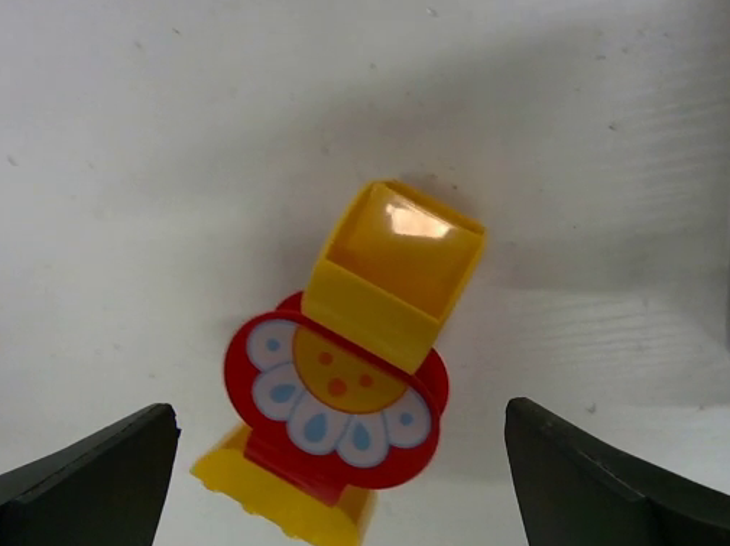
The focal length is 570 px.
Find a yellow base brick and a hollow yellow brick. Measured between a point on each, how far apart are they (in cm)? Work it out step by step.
Yellow base brick: at (291, 500), depth: about 18.4 cm
Hollow yellow brick: at (393, 267), depth: about 13.1 cm
Offset in the image plane: about 7.5 cm
Depth offset = 18.4 - 13.1 = 5.3 cm
Straight-line distance = sqrt(offset in the image plane^2 + depth offset^2) = sqrt(7.5^2 + 5.3^2) = 9.2 cm
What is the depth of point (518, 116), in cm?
15.7
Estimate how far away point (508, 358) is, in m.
0.194
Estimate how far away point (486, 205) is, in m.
0.171
